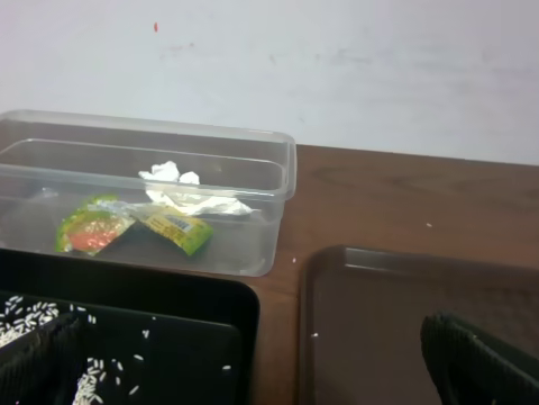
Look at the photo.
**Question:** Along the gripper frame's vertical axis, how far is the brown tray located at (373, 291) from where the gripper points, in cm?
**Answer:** Down by 14.8 centimetres.

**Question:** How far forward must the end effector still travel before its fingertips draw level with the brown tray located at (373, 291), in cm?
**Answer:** 19.4 centimetres.

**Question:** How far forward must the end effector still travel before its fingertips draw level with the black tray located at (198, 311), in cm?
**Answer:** 15.3 centimetres.

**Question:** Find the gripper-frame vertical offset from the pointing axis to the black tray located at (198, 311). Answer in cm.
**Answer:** Down by 13.3 centimetres.

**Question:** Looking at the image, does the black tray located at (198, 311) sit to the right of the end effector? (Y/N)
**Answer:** N

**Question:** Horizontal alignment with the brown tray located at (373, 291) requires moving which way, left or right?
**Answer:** right

